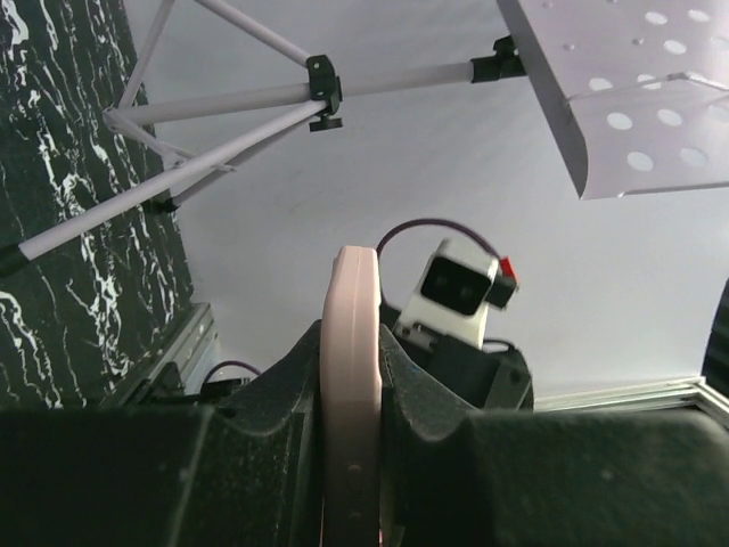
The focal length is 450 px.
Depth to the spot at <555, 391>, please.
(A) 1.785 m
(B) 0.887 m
(B) 0.887 m
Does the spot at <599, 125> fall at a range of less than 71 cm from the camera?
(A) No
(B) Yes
(B) Yes
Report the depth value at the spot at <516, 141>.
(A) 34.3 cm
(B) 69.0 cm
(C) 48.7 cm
(B) 69.0 cm
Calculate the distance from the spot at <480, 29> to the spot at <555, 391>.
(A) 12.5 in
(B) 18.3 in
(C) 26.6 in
(C) 26.6 in
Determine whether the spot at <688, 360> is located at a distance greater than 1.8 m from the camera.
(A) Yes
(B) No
(B) No
